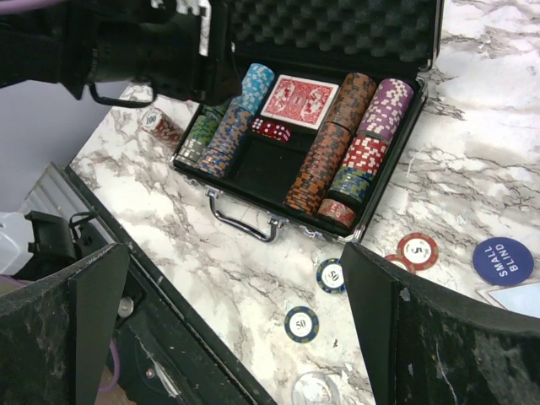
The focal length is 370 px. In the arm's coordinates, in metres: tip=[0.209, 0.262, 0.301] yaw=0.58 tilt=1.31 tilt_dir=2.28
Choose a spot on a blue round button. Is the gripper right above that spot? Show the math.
Blue round button: at (502, 261)
Spot straight below the gripper: (364, 319)
Offset right in the picture ≈ 0.135 m
Offset up in the picture ≈ 0.044 m
Picture right, in the arm's axes = (cos(yaw), sin(yaw)) = (cos(0.58), sin(0.58)) = (0.836, 0.548)
Picture up, in the arm's axes = (-sin(yaw), cos(yaw)) = (-0.548, 0.836)
Move = offset right × picture right + offset up × picture up = 0.135 × (0.836, 0.548) + 0.044 × (-0.548, 0.836) = (0.089, 0.111) m
New position = tip + move = (0.209, 0.262) + (0.089, 0.111) = (0.298, 0.373) m
Length of the move = √(0.089² + 0.111²) = 0.142 m
Lined up (within 0.02 m)? 0.142 ≥ 0.02, so no
